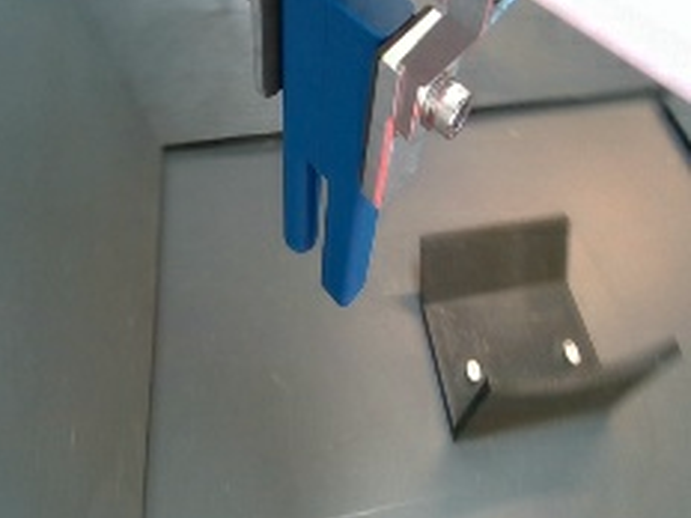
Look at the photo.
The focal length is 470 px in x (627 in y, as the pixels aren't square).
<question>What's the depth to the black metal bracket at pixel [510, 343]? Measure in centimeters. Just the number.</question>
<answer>34.5</answer>
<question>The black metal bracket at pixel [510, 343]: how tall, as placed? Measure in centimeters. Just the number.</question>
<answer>6.9</answer>
